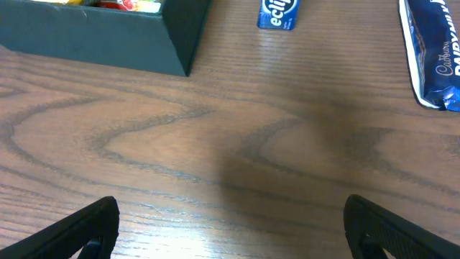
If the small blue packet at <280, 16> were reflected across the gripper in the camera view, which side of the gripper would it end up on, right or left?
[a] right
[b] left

[b]

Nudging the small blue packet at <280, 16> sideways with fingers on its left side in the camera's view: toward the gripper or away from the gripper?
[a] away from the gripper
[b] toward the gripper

[a]

